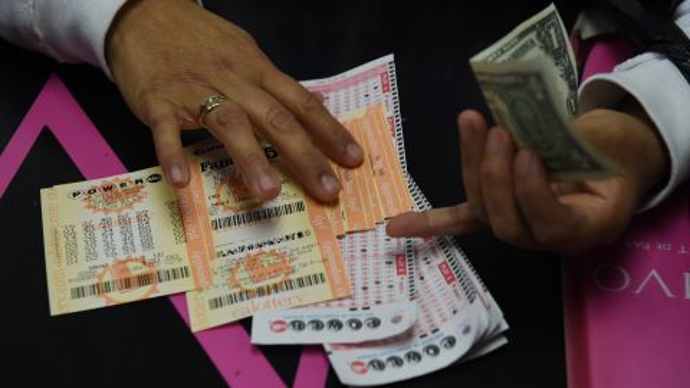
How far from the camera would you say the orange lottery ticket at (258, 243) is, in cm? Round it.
approximately 56 cm
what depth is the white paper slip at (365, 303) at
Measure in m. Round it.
approximately 0.54 m
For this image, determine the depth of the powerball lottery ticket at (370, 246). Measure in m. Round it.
approximately 0.56 m
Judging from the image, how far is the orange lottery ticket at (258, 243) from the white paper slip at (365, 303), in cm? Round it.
approximately 7 cm
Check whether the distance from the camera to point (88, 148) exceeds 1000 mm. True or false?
false
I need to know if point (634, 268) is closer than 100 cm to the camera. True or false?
true
